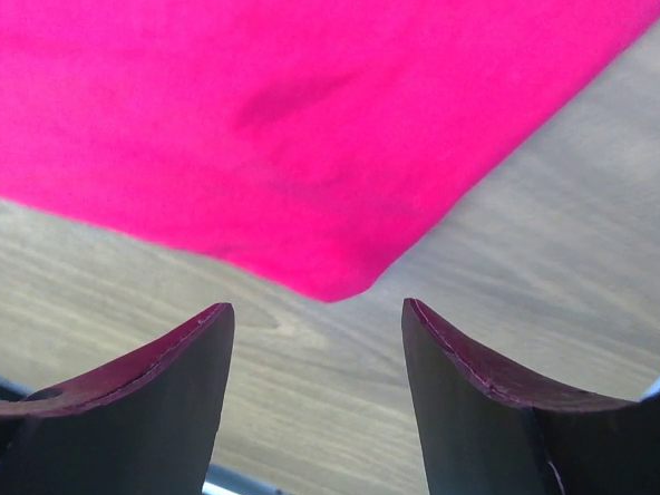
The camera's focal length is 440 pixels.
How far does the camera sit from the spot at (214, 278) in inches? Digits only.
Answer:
9.1
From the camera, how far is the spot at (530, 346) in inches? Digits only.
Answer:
9.1
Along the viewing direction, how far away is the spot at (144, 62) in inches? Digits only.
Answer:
7.5
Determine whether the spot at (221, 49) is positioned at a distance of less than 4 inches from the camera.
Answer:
no
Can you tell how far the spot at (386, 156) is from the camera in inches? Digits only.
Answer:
7.9
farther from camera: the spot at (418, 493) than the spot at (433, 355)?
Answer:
yes
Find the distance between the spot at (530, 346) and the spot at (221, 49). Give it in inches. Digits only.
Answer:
8.2
